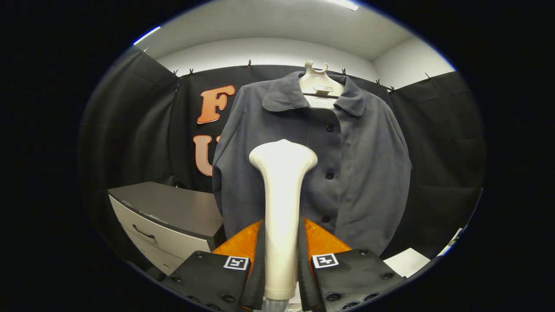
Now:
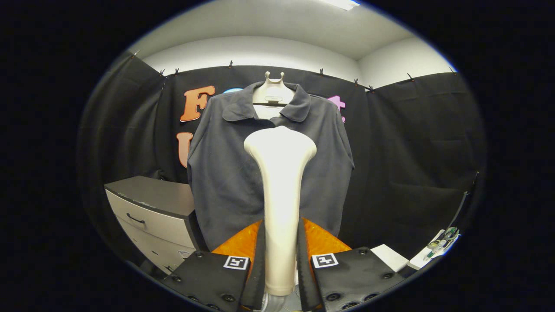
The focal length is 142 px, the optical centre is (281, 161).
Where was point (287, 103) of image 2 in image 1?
[337, 95]
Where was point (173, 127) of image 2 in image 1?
[189, 129]
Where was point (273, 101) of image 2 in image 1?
[323, 91]
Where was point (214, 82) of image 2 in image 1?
[233, 82]
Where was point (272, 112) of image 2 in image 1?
[325, 103]
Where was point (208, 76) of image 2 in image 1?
[225, 76]
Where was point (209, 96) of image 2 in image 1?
[229, 96]
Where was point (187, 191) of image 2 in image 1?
[207, 201]
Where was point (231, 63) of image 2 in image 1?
[250, 62]
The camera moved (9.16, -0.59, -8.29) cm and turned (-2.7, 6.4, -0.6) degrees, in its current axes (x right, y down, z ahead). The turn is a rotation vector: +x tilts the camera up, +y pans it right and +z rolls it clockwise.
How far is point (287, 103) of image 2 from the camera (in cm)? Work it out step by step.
Match in image 1: (337, 95)
Lens distortion: too large to triangulate
Depth by eye: about 38.2 cm
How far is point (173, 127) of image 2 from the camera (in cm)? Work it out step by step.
Match in image 1: (189, 129)
Lens distortion: too large to triangulate
Depth by eye: about 93.0 cm
